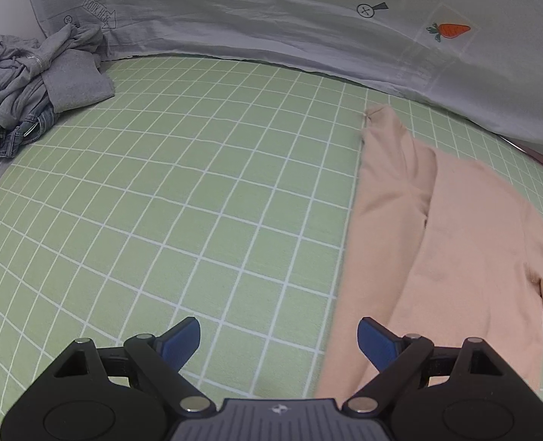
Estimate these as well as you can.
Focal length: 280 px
- The green grid mat at (165, 206) is further than the spot at pixel (250, 304) by how much?
- 5.1 centimetres.
- Say whether the spot at pixel (228, 383) sits closer to the lens than the grey printed sheet at (279, 24) does. (Y/N)
- Y.
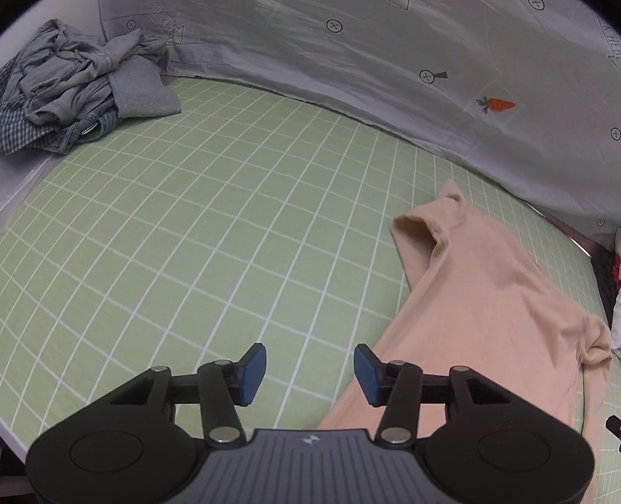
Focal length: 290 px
- The spot at pixel (545, 235) is further than the spot at pixel (514, 100) by how much?
- 11.3 centimetres.
- Say whether the spot at pixel (232, 138) sits closer to the lens than the spot at pixel (276, 218) does. (Y/N)
- N.
